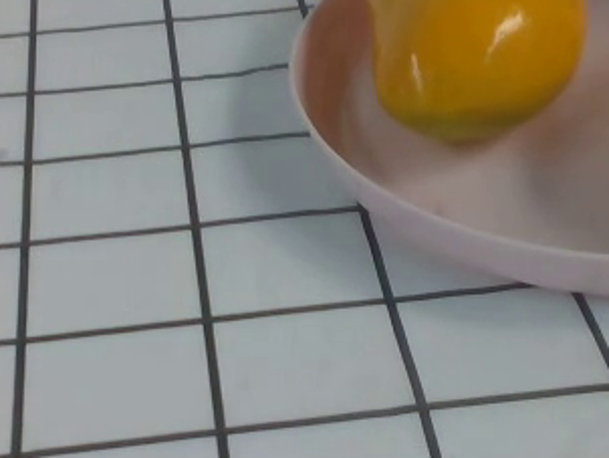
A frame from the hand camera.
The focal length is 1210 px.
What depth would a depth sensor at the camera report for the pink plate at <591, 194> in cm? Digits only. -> 35.2
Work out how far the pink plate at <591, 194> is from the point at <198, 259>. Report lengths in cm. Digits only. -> 11.3
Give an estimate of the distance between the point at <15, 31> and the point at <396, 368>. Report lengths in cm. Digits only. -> 21.5
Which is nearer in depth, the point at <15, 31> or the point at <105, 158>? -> point at <105, 158>
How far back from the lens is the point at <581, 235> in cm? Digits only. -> 33.8
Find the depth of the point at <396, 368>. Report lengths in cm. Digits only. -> 30.1
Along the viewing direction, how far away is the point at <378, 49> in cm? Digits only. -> 35.0
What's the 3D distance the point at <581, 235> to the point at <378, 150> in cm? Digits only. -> 6.8
